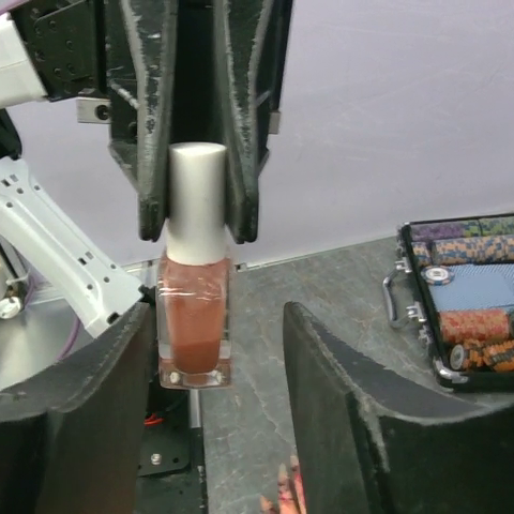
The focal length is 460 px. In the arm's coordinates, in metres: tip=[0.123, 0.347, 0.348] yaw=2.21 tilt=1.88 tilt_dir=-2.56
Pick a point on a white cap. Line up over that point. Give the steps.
White cap: pixel (196, 225)
Where the gripper would land: (218, 310)
Error right in the picture ≈ 0.002 m
Error up in the picture ≈ -0.017 m (measured parallel to the ground, though from here the point appears above the landing spot)
Picture right, in the arm's axes = (cos(yaw), sin(yaw)) = (cos(2.21), sin(2.21)) = (-0.597, 0.803)
Picture up, in the arm's axes = (-sin(yaw), cos(yaw)) = (-0.803, -0.597)
Move = error right × picture right + error up × picture up = 0.002 × (-0.597, 0.803) + (-0.017) × (-0.803, -0.597) = (0.012, 0.012) m
Target = tip + move = (0.123, 0.347) + (0.012, 0.012) = (0.135, 0.359) m
Distance to move = √(0.012² + 0.012²) = 0.017 m
Already lined up (within 0.02 m)? 0.017 < 0.02, so yes
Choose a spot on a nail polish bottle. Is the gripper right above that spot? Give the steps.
Nail polish bottle: pixel (196, 265)
Where the gripper would land: (218, 310)
Error right in the picture ≈ 0.001 m
Error up in the picture ≈ -0.021 m (measured parallel to the ground, though from here the point appears above the landing spot)
Picture right, in the arm's axes = (cos(yaw), sin(yaw)) = (cos(2.21), sin(2.21)) = (-0.597, 0.803)
Picture up, in the arm's axes = (-sin(yaw), cos(yaw)) = (-0.803, -0.597)
Move = error right × picture right + error up × picture up = 0.001 × (-0.597, 0.803) + (-0.021) × (-0.803, -0.597) = (0.016, 0.013) m
Target = tip + move = (0.123, 0.347) + (0.016, 0.013) = (0.139, 0.360) m
Distance to move = √(0.016² + 0.013²) = 0.021 m
Lined up (within 0.02 m)? 0.021 ≥ 0.02, so no
